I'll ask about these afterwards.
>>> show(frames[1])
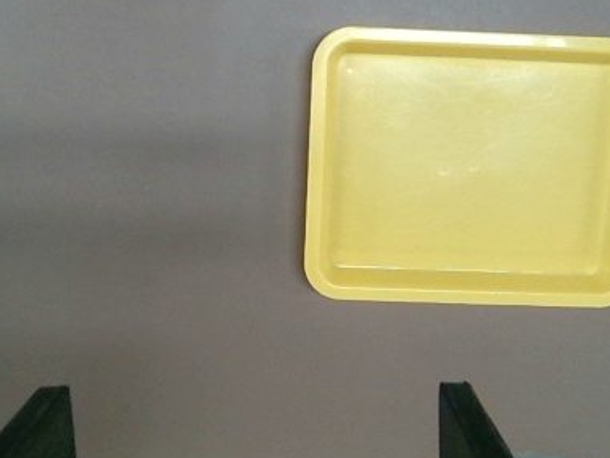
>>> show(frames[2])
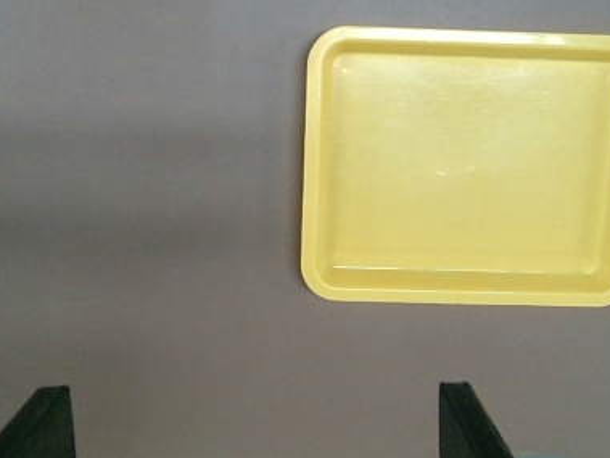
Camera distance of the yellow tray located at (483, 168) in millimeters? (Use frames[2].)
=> 619
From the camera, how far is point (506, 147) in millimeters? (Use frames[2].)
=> 614
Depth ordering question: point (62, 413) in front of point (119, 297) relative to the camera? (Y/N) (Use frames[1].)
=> Y.
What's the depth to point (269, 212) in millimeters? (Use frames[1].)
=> 632
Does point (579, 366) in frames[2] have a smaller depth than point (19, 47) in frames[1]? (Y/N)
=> N.
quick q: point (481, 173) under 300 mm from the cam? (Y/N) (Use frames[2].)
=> N.
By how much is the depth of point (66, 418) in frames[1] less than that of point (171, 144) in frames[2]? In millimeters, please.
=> 457
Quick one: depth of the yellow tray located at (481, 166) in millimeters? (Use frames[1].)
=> 624
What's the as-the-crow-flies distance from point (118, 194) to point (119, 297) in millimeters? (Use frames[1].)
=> 109
